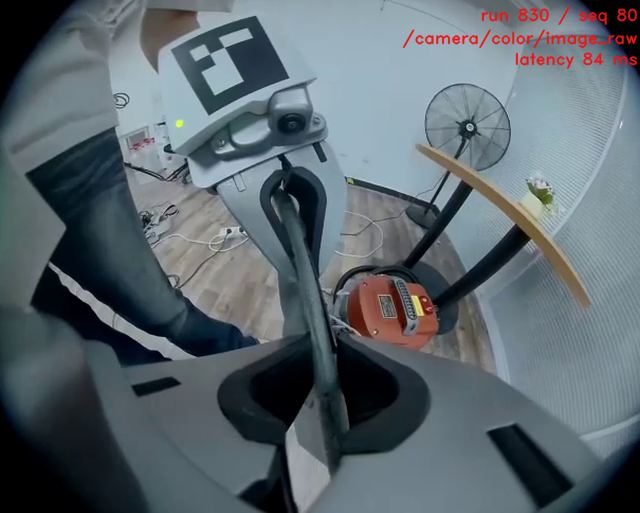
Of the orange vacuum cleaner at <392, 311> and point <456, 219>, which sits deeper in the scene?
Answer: Point <456, 219> is deeper.
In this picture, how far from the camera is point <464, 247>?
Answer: Point <464, 247> sits about 119.0 cm away.
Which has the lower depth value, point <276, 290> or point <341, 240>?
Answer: Point <276, 290> is closer.
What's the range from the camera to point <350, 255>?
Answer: Somewhere near 107.0 cm.
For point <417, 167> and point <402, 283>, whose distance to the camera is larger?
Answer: Point <417, 167> is further away.
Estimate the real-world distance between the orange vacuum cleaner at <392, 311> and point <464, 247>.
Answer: 147.9 cm or so.
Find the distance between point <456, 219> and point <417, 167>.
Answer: It comes to 72.6 cm.
